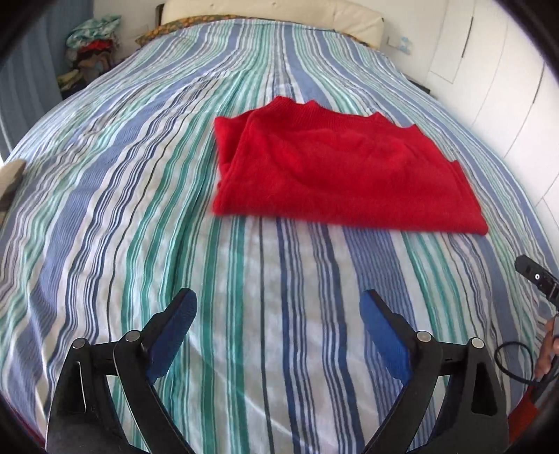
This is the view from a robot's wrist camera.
How far back from the lens is the striped bedspread at pixel (139, 217)?
A) 8 cm
B) 17 cm
C) 36 cm
D) 77 cm
B
How far back from the lens is the red knitted garment at pixel (335, 167)?
A) 11 cm
B) 19 cm
B
How far back from the lens is the point at (151, 313)?
A) 23 cm
B) 13 cm
C) 7 cm
B
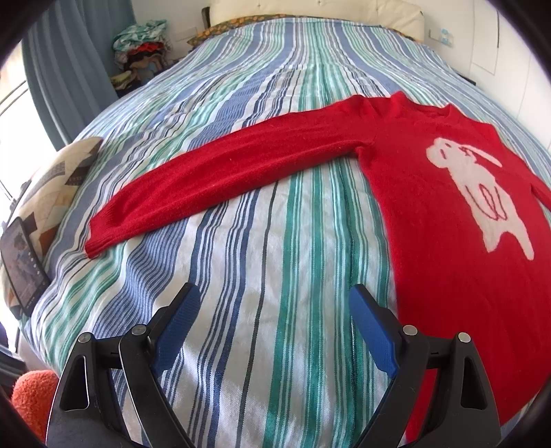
How far back from the lens is the red sweater at pixel (440, 220)?
A) 14 cm
B) 8 cm
C) 24 cm
A
How far back from the lens is the point at (347, 175)?
A) 5 cm
B) 8 cm
C) 19 cm
D) 12 cm
C
How far back from the lens is the point at (203, 283)?
A) 29 cm
B) 14 cm
B
